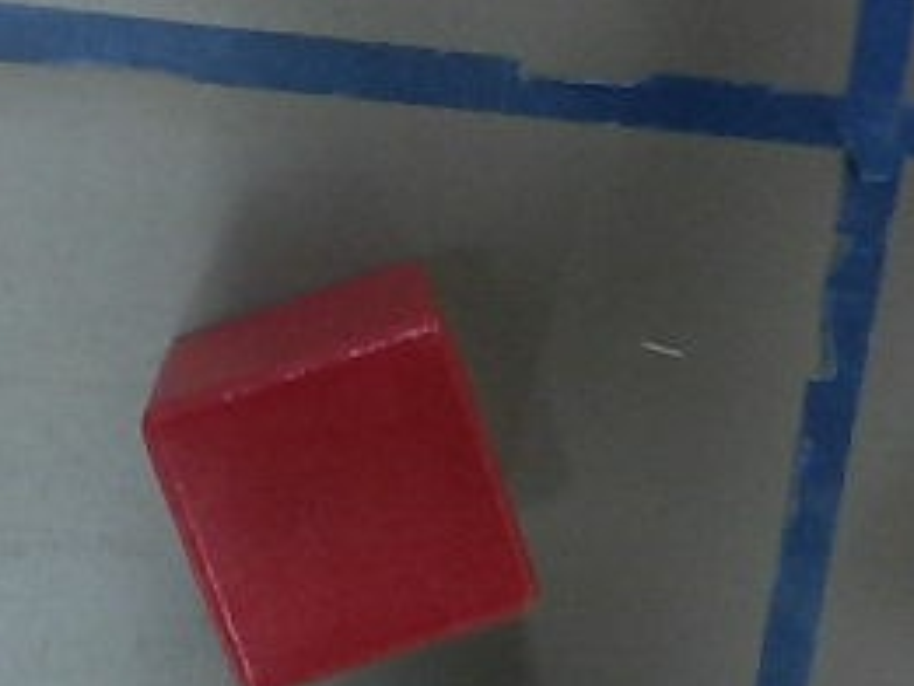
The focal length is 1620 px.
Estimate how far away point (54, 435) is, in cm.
29.2
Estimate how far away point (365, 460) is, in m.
0.238
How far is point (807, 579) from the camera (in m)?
0.297
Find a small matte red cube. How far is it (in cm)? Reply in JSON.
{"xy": [320, 446], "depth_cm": 23.7}
